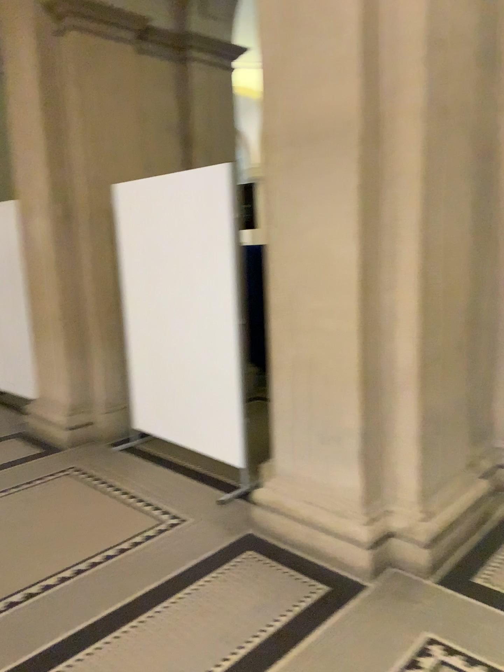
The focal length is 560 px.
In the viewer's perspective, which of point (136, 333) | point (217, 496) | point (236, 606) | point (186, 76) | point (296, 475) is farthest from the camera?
point (186, 76)

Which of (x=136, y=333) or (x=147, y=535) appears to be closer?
(x=147, y=535)

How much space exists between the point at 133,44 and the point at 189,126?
755 millimetres

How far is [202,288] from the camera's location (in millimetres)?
3371

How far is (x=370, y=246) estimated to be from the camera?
97.0 inches

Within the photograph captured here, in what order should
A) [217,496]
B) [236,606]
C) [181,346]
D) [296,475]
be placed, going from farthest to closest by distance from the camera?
[181,346] → [217,496] → [296,475] → [236,606]

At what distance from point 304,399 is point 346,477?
0.41 meters

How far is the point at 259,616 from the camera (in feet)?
7.36

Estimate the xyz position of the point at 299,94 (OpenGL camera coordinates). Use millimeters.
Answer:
(201, 1040, -2422)

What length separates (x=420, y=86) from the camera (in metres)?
2.27

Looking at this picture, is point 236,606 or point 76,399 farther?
point 76,399

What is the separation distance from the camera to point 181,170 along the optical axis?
4.58m

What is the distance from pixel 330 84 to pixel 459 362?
1.52 m

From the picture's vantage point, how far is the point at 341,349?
2469 mm

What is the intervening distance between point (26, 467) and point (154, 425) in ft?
3.01

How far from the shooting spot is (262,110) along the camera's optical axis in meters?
2.56

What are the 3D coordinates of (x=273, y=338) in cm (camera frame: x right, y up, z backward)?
(10, -2, -275)

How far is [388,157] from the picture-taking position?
7.79 feet

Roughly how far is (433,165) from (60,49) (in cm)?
290

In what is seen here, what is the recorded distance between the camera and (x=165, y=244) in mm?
3586

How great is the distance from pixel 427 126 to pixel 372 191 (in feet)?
1.13

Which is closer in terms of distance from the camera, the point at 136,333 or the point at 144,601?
the point at 144,601

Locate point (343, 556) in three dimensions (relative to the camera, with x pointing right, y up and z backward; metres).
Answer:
(0.41, -1.01, -2.53)
